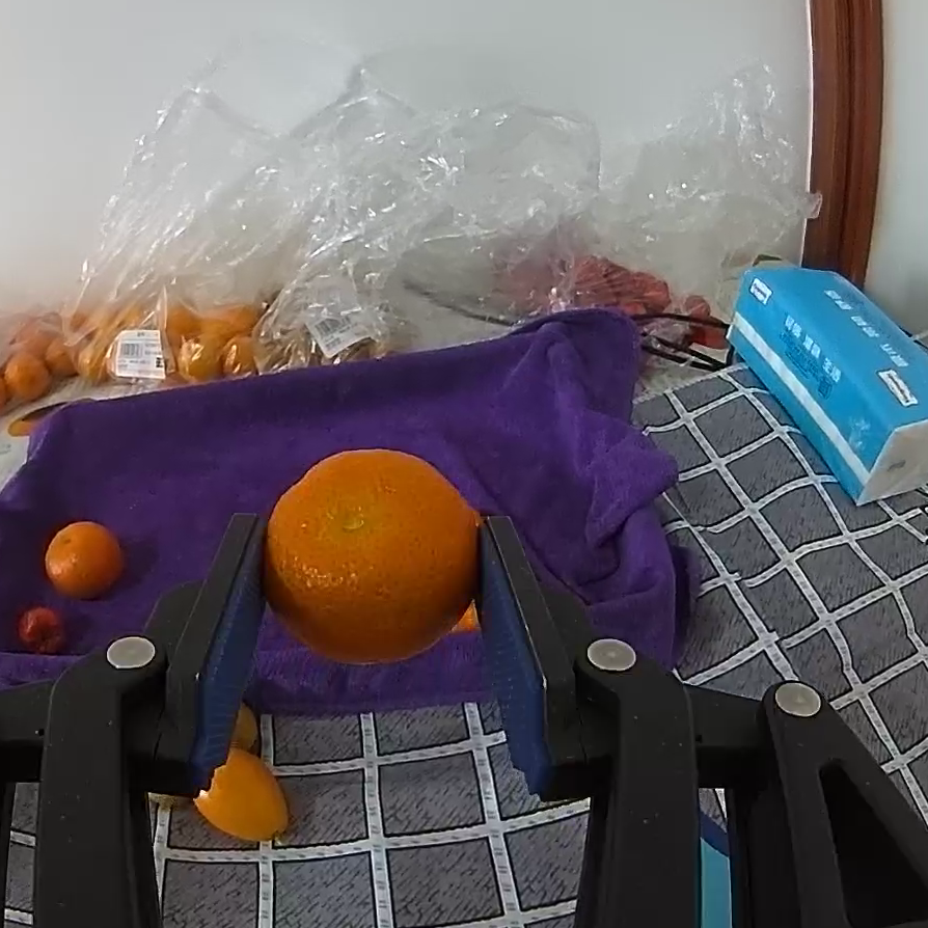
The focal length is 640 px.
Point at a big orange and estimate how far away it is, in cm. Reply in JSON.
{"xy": [367, 570], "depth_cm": 10.1}
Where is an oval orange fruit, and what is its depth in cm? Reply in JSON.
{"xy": [85, 555], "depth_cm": 28.9}
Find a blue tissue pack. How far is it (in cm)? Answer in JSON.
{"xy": [880, 410], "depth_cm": 23.7}
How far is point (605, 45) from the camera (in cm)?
45.5
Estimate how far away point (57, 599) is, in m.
0.29
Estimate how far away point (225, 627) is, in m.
0.08
